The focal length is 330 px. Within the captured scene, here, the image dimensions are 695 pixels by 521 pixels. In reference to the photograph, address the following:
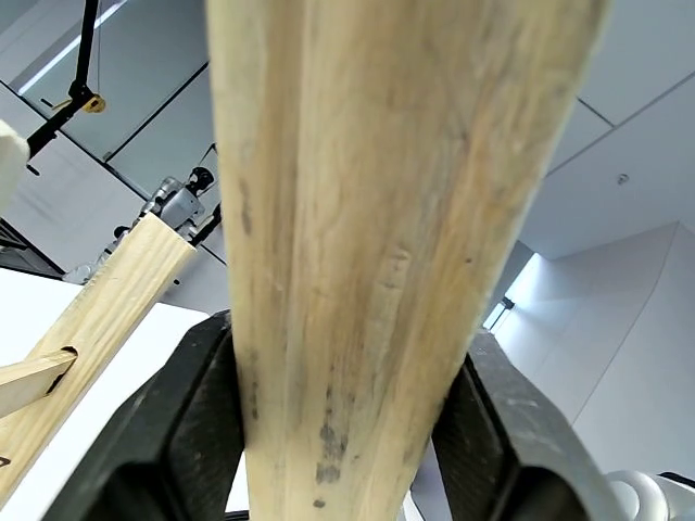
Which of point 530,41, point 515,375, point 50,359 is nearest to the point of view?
point 530,41

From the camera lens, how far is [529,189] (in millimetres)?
48

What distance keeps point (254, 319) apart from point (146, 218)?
0.203 m

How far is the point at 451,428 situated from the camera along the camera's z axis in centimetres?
6.8

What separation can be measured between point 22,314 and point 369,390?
23.91 inches

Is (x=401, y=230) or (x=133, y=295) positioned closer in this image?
(x=401, y=230)

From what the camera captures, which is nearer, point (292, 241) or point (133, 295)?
point (292, 241)

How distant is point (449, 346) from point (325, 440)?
33 millimetres

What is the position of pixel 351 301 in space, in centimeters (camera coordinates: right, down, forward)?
(0.1, 0.3, 5.6)

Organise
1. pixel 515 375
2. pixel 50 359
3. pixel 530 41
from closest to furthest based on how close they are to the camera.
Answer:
pixel 530 41 → pixel 515 375 → pixel 50 359

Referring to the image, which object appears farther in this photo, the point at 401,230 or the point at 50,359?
the point at 50,359

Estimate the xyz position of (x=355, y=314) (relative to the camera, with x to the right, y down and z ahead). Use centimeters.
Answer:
(0.1, 0.5, 5.6)

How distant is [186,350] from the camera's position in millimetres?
67

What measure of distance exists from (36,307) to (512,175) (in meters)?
0.677

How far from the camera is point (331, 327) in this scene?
0.189 ft

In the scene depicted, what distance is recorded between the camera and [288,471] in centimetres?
7.6

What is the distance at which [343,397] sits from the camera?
2.50 inches

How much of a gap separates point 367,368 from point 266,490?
48 mm

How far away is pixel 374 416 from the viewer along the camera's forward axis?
0.216 ft

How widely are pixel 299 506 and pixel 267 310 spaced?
0.182 feet

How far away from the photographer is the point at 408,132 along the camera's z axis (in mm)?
44

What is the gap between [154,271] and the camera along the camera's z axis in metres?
0.216

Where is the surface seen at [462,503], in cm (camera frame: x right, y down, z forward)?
(2.2, 4.1, 6.3)
